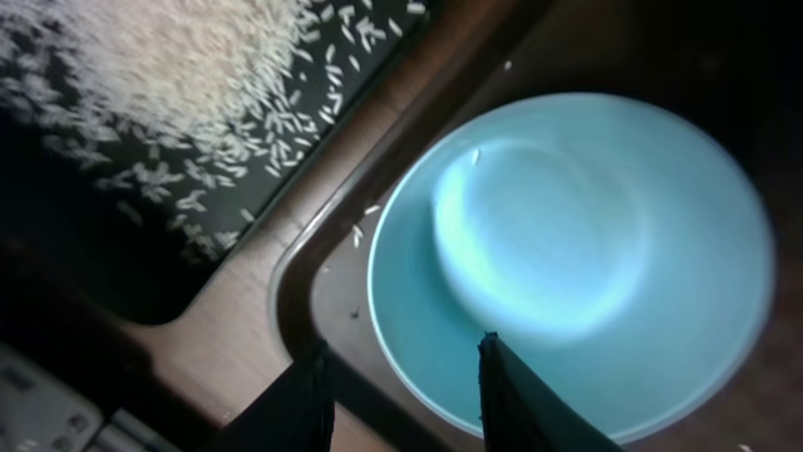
Is the pixel column number of the blue plate at [572, 237] lower than that of the image's centre column?
No.
Which half of the photo could be discarded by mistake without losing the part of the brown tray at [659, 52], left or right?
Left.
